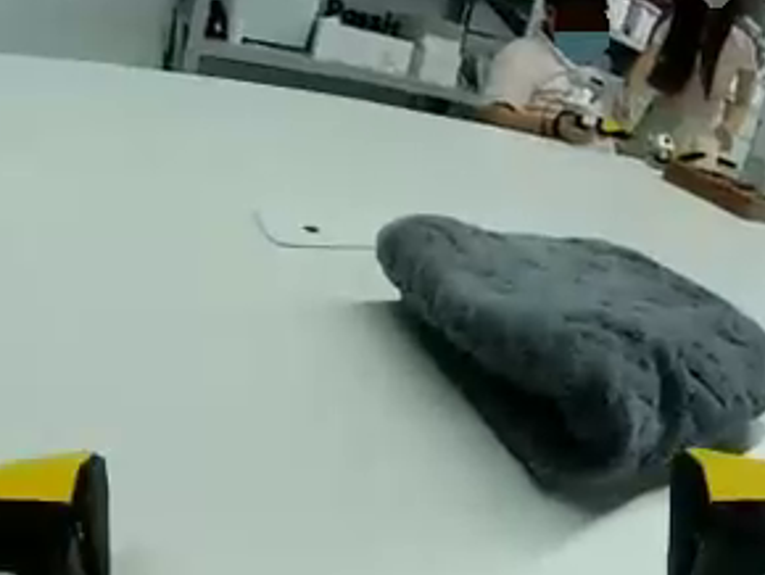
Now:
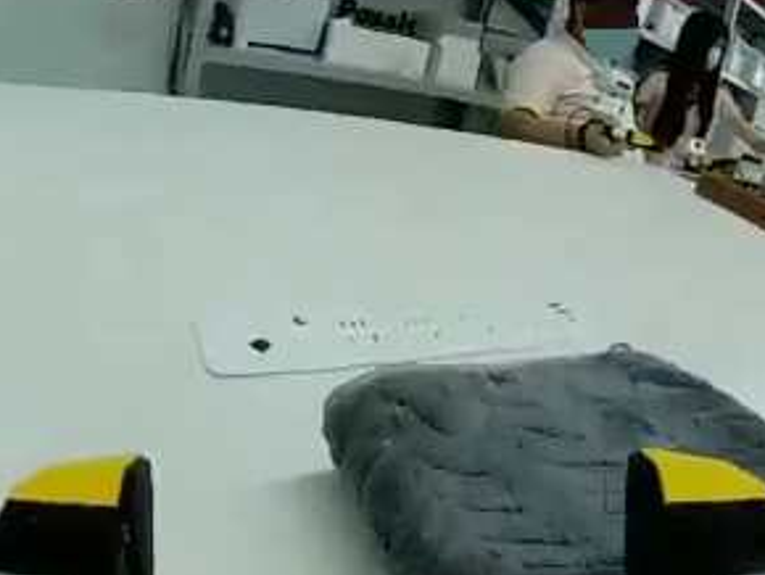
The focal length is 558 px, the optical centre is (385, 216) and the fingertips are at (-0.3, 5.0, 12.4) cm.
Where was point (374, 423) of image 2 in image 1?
[415, 236]
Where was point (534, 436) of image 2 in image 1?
[526, 265]
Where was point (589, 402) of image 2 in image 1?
[564, 256]
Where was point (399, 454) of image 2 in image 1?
[435, 253]
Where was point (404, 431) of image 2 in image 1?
[437, 243]
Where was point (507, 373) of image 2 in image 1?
[502, 235]
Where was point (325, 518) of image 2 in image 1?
[376, 320]
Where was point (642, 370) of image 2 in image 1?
[603, 248]
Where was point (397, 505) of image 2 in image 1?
[437, 278]
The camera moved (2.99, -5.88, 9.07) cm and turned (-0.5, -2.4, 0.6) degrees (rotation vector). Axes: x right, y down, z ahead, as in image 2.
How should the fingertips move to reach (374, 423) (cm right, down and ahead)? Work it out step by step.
Match in image 1: (415, 236)
Lens distortion: small
With the camera's turn undone = (415, 236) rotated by (0.5, 2.4, -0.6) degrees = (439, 231)
Shift in y = 231 - 423 = -192 px
Pixels from centre = 231 - 216 = 15 px
Depth = (focal length * move down - pixels from centre * move ahead) / shift = (558 * (-5.88) - 15 * 9.07) / (-192) = (-3281.04 - 136.05) / (-192) = -3417.09 / (-192) = 17.8 cm
Right of the camera ≈ -0.4 cm
Down from the camera ≈ 6.9 cm
From the fingertips = (right, down, depth) - fingertips = (-0.4, 6.9, 17.8) - (-0.3, 5.0, 12.4) = (-0.1, 1.9, 5.4) cm
If I closed now, would that point be between the fingertips? no
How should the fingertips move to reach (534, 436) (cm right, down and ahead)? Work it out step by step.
Match in image 1: (526, 265)
Lens distortion: too large to triangulate
Depth by eye ≈ 18.5 cm
Right of the camera ≈ 5.4 cm
Down from the camera ≈ 7.9 cm
From the fingertips = (right, down, depth) - fingertips = (5.4, 7.9, 18.5) - (-0.3, 5.0, 12.4) = (5.7, 2.9, 6.1) cm
If I closed now, would that point be between the fingertips? no
